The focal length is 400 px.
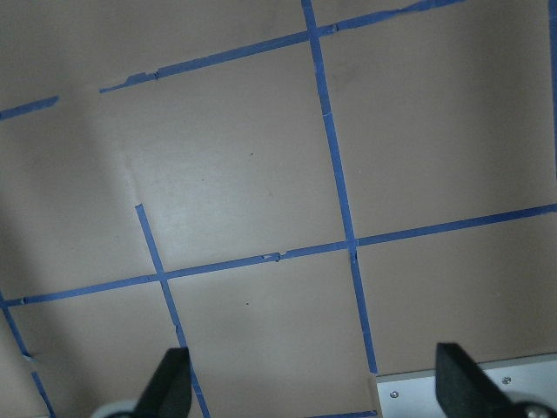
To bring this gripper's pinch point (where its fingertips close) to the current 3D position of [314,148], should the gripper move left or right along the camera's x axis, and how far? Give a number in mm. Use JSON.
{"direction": "right", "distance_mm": 28}

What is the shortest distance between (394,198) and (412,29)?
0.18 meters

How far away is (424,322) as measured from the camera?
50.6cm

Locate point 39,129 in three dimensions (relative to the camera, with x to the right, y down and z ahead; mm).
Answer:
(-304, -100, 509)

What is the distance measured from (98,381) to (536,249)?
63.5 centimetres

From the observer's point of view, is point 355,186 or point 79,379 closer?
point 355,186

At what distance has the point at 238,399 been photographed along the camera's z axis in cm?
58.6

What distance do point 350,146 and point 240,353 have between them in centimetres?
31.9

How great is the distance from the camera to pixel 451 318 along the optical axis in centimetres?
49.9

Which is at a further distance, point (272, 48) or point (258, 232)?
point (258, 232)

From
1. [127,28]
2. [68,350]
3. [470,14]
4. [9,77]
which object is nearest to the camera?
[470,14]

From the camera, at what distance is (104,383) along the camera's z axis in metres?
0.62

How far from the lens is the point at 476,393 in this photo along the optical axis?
0.375 ft

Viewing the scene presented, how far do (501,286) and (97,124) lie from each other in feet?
1.73

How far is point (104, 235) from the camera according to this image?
54.5 cm

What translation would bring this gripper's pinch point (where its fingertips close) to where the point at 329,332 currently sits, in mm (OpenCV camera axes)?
(53, 104, 371)

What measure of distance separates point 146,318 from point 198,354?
0.296ft

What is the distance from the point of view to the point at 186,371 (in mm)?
139

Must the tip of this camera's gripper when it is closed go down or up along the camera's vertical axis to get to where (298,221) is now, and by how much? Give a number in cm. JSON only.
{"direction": "up", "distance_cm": 4.2}

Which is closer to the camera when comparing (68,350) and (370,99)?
(370,99)

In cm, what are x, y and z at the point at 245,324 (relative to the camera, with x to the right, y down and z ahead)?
(-4.7, 15.6, 54.7)

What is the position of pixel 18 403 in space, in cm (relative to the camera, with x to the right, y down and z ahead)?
(-40.6, 30.2, 62.2)

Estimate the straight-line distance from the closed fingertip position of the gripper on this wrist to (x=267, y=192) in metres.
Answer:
0.34

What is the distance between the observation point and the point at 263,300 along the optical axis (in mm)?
532

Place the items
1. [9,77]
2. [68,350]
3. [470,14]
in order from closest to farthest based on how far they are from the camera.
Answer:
[470,14] < [9,77] < [68,350]

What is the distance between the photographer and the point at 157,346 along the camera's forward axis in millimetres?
582

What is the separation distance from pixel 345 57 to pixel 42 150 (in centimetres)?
39.6
